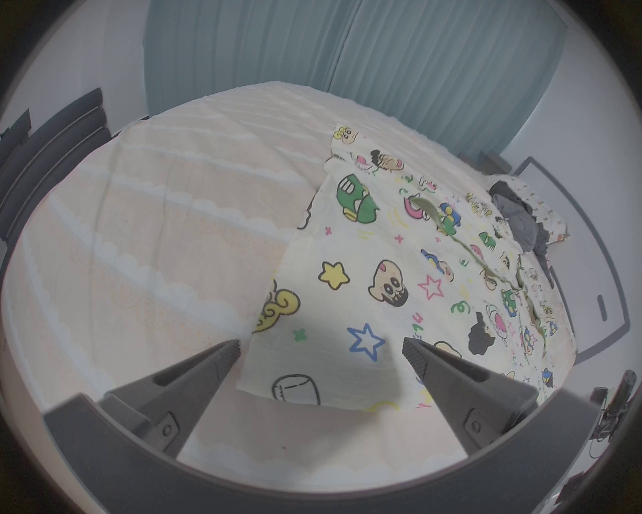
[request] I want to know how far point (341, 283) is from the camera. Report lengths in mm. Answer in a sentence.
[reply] In camera coordinates, point (341, 283) has a depth of 123 mm.
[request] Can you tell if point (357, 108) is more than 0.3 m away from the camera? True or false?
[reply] true
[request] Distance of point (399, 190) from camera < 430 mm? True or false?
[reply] true
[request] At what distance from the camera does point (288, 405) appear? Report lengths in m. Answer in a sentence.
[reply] The camera is separated from point (288, 405) by 0.074 m.
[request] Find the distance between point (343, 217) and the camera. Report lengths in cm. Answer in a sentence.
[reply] The distance from the camera to point (343, 217) is 15.9 cm.
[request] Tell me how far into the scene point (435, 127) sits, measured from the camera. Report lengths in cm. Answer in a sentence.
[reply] In camera coordinates, point (435, 127) has a depth of 104.3 cm.
